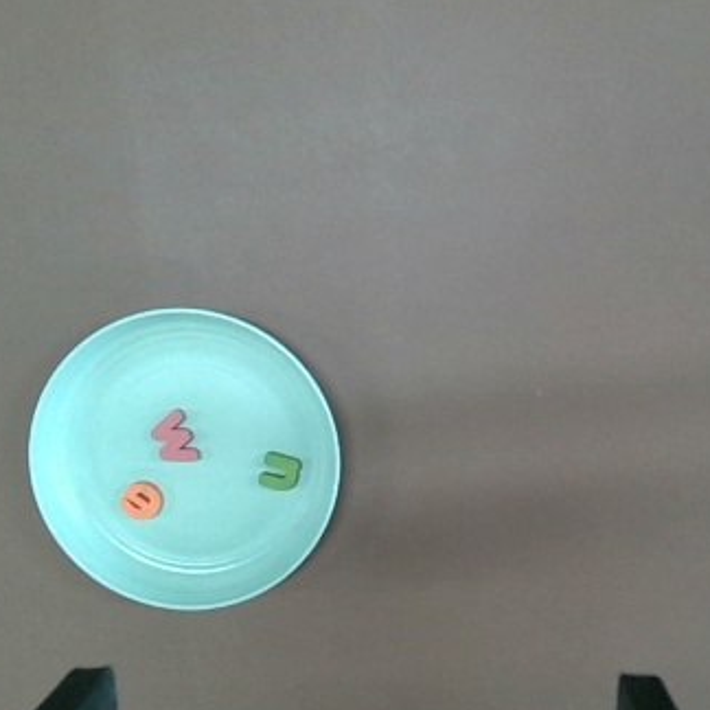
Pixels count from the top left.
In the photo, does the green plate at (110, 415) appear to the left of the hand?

yes

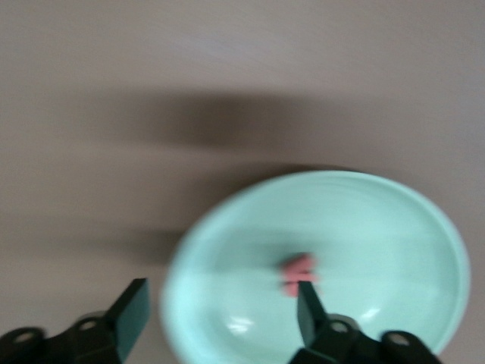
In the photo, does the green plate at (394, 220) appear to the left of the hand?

no

